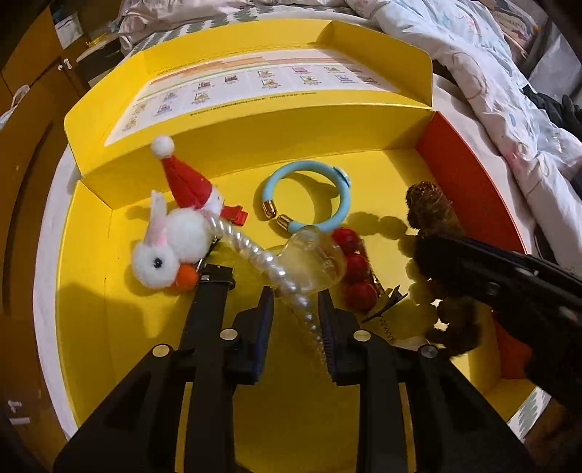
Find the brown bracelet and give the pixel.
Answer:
(426,204)

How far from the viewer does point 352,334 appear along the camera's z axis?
76 millimetres

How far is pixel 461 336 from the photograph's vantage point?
0.272ft

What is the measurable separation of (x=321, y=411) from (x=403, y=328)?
7.5 cm

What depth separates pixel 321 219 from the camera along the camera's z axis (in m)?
0.16

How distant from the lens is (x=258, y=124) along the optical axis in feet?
0.48

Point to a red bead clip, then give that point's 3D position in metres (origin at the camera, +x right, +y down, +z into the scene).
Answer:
(357, 269), at (0.038, 0.019, 0.127)

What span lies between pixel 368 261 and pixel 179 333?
0.451ft

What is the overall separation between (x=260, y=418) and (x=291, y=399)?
0.98 inches

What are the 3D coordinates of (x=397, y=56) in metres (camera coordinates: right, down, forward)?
(0.111, -0.192, 0.162)

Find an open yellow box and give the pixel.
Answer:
(91, 291)

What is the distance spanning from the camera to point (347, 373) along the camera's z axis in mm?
63

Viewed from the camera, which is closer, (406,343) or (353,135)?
(406,343)

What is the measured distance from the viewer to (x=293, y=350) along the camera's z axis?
125 mm

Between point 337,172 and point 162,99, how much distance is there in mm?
186

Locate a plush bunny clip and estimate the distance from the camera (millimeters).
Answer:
(171, 251), 115 millimeters

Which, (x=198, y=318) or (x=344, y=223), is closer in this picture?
(x=198, y=318)

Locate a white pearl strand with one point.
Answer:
(255, 251)

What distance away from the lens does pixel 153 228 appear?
10.7 centimetres

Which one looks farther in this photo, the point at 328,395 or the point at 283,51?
the point at 283,51

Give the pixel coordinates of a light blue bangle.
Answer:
[309,197]

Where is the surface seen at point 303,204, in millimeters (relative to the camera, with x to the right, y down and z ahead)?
(8, -24, 166)

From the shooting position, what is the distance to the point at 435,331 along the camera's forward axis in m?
0.12
